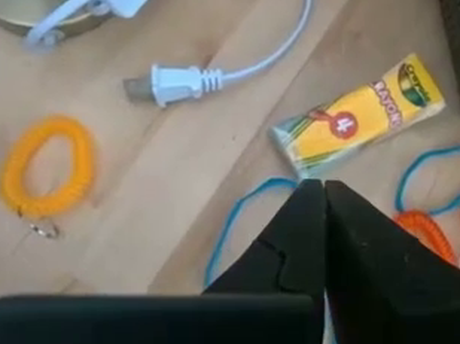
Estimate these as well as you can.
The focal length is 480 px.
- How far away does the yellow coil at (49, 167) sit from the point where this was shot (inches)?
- Roughly 10.2 in from the viewpoint.
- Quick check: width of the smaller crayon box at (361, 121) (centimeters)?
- That'd be about 3.0 cm.
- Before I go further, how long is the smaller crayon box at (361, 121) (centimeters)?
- It comes to about 9.4 cm.
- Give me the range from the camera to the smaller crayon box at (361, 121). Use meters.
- Approximately 0.266 m.
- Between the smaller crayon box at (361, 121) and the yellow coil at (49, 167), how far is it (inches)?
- It's about 6.7 in.
